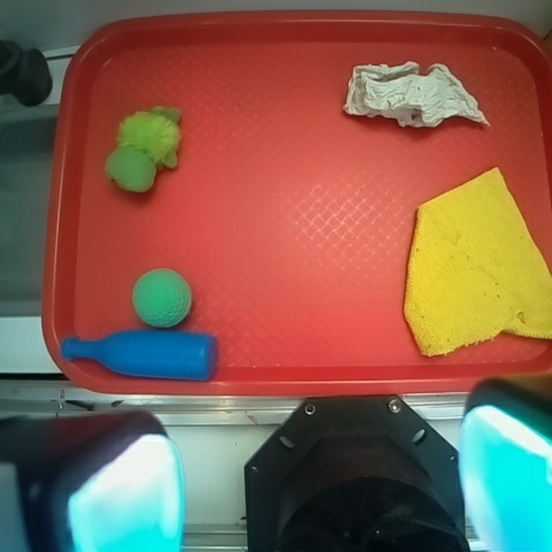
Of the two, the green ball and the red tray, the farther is the red tray.
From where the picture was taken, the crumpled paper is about 11 inches away.
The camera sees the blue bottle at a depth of 10 inches.
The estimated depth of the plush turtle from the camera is 10 inches.
